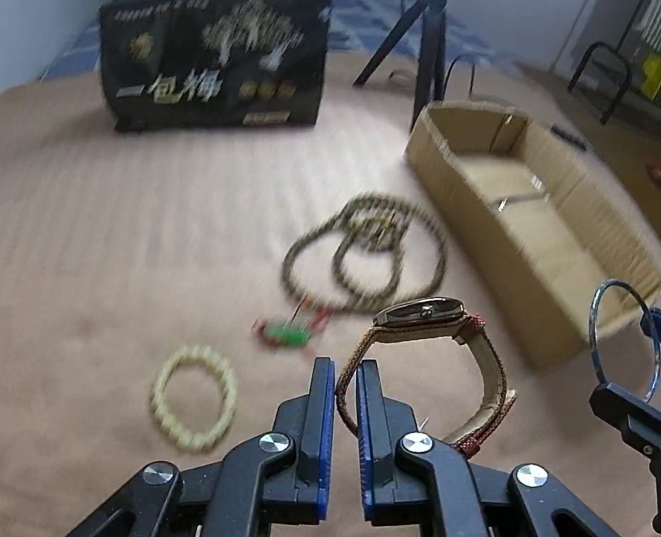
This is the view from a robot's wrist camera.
Question: Hey, which is nearer the camera, the spot at (184, 359) or the spot at (319, 227)?
Answer: the spot at (184, 359)

Question: Is it the spot at (548, 421) or the spot at (146, 66) that's farther from the camera?
Answer: the spot at (146, 66)

Question: How far away from the viewer does the spot at (89, 140) sit?
Answer: 333 millimeters

